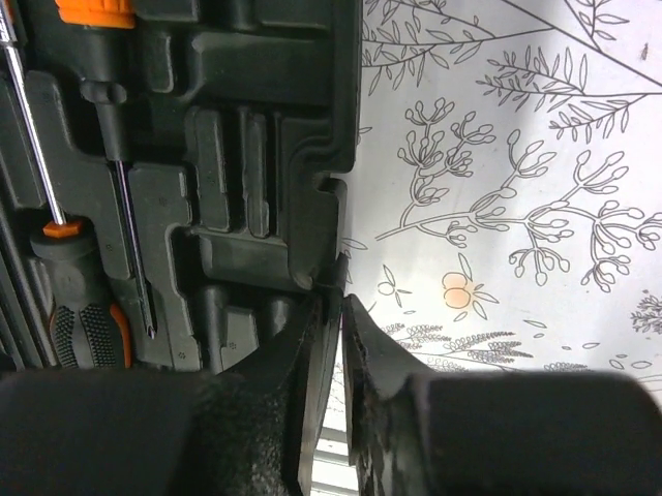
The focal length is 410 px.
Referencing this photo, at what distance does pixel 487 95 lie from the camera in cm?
13.1

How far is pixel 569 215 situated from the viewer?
14.3 cm

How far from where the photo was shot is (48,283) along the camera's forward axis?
17.5cm

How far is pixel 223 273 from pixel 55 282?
72 mm

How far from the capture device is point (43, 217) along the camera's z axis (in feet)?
0.55

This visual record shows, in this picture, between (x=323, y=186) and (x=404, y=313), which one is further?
(x=404, y=313)

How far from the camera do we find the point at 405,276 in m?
0.17

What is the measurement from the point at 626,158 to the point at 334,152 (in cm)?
9.6

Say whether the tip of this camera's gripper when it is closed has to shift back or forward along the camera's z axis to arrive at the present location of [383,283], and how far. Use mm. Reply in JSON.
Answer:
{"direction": "forward", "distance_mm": 22}

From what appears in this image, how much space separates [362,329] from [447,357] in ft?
0.30

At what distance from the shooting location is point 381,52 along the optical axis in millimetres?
133

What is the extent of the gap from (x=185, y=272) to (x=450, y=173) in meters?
0.11

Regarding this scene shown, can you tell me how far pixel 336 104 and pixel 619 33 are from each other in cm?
8.5

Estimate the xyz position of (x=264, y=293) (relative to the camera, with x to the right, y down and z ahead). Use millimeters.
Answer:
(-29, 17, 166)

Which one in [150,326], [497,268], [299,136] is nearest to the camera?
[299,136]

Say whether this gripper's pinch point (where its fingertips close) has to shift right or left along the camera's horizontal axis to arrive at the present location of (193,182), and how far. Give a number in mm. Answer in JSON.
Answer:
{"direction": "left", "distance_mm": 49}

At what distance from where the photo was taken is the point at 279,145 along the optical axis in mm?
131

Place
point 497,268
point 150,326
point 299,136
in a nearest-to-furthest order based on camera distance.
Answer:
point 299,136
point 497,268
point 150,326

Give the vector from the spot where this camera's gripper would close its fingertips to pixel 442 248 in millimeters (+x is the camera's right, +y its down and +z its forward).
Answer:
(43, -20, 9)

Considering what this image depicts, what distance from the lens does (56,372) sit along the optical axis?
0.04m

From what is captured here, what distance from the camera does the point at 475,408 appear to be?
32 mm

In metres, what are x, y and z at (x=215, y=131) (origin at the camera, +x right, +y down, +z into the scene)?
(-0.038, -0.039, 0.130)

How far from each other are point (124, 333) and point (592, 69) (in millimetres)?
205

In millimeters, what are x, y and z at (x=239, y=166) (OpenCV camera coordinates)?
(-33, -30, 139)

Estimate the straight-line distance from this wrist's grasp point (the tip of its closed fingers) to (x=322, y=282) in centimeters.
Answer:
0.8

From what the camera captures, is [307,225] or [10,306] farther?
[10,306]

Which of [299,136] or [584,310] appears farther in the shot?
[584,310]
